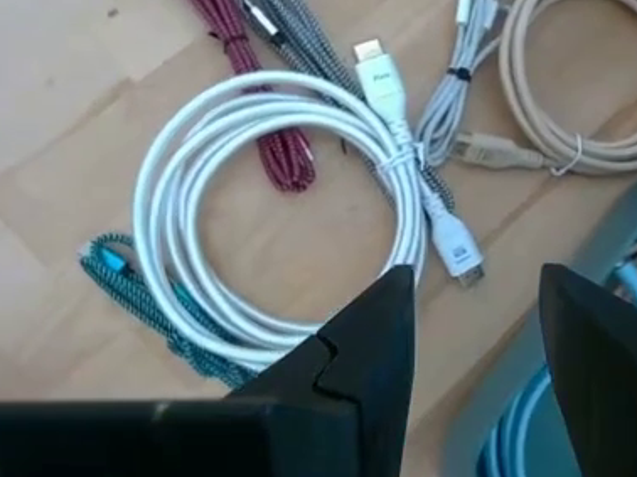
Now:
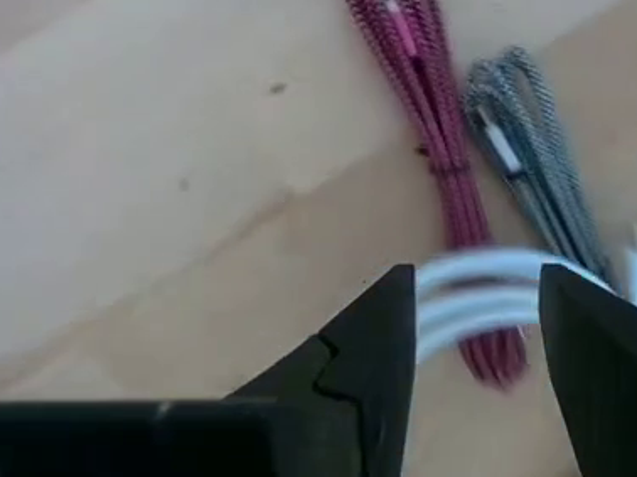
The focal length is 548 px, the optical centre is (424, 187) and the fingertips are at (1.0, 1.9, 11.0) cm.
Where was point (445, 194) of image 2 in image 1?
[230, 56]
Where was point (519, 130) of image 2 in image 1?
[274, 9]
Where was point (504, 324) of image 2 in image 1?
[282, 127]
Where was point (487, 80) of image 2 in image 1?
out of view
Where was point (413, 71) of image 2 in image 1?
out of view
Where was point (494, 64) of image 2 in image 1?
out of view
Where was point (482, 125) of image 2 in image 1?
[249, 9]
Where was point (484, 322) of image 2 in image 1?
[266, 127]
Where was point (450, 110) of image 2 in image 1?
[228, 6]
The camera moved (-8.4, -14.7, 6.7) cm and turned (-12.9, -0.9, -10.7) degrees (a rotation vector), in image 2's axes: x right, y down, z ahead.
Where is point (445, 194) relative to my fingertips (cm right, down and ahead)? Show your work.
Same point in image 1: (230, 56)
Lens distortion: small
Without the rotation = (230, 56) rotated by (12.9, 0.9, 10.7) degrees = (264, -120)
Shift in y = -120 - 194 = -314 px
Pixels from centre = -120 - 187 = -307 px
Depth = (focal length * move down - pixels from centre * move ahead) / shift = (548 * (-14.7) - (-307) * 6.7) / (-314) = (-8055.6 - (-2056.9)) / (-314) = -5998.7 / (-314) = 19.1 cm
Right of the camera = (x - centre x) * depth / focal length = (445 - 424) * 19.1 / 548 = 0.7 cm
Down from the camera = (y - centre y) * depth / focal length = (194 - 187) * 19.1 / 548 = 0.2 cm
Offset = (right, down, depth) - fingertips = (0.7, 0.2, 19.1) - (1.0, 1.9, 11.0) = (-0.3, -1.7, 8.1) cm
Between the fingers? no
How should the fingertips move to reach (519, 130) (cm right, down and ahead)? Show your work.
Same point in image 1: (274, 9)
Lens distortion: small
Without the rotation = (274, 9) rotated by (12.9, 0.9, 10.7) degrees = (319, -167)
Shift in y = -167 - 130 = -297 px
Pixels from centre = -167 - 187 = -354 px
Depth = (focal length * move down - pixels from centre * move ahead) / shift = (548 * (-14.7) - (-354) * 6.7) / (-297) = (-8055.6 - (-2371.8)) / (-297) = -5683.8 / (-297) = 19.1 cm
Right of the camera = (x - centre x) * depth / focal length = (519 - 424) * 19.1 / 548 = 3.3 cm
Down from the camera = (y - centre y) * depth / focal length = (130 - 187) * 19.1 / 548 = -2.0 cm
Offset = (right, down, depth) - fingertips = (3.3, -2.0, 19.1) - (1.0, 1.9, 11.0) = (2.3, -3.9, 8.1) cm
Between the fingers? no
